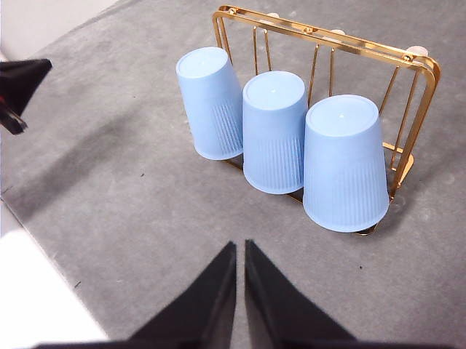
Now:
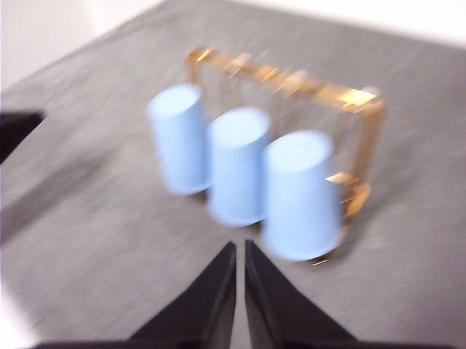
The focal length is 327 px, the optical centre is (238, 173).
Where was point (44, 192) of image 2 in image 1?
[75, 158]
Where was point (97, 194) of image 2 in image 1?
[127, 160]
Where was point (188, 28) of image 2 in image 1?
out of view
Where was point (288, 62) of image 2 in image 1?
[324, 19]
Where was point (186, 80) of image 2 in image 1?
[212, 42]
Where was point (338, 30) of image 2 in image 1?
out of view
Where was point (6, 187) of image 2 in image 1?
[38, 154]
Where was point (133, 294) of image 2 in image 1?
[168, 259]
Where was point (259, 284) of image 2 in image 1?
on the gripper
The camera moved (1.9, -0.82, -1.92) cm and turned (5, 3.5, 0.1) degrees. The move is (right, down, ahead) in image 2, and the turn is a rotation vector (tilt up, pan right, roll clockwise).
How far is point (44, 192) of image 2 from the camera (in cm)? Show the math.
Match in image 1: (75, 158)
Lens distortion: small
With the camera's turn undone = (75, 158) rotated by (-5, -3.5, -0.1) degrees = (49, 187)
Shift in x = 49 - 44 = 5 px, too small to triangulate
Depth ≈ 50.8 cm
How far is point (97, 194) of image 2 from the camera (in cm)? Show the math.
Match in image 1: (127, 160)
Lens distortion: small
With the camera's turn undone = (127, 160) rotated by (-5, -3.5, -0.1) degrees = (104, 189)
Shift in x = 104 - 97 = 7 px, too small to triangulate
Depth ≈ 49.1 cm
